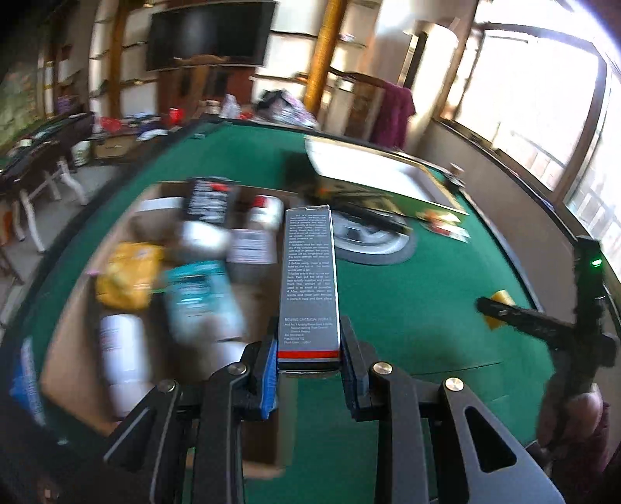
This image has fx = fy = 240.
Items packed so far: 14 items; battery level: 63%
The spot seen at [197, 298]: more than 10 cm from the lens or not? Yes.
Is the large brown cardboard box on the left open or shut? Open
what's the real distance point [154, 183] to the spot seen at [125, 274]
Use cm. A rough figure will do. 24 cm.
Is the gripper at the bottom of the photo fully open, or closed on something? Closed on a box
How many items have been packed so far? 14 items
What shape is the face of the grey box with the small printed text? A tall, narrow rectangle
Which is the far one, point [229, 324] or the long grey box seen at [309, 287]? Point [229, 324].
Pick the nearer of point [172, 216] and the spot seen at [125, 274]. The spot seen at [125, 274].
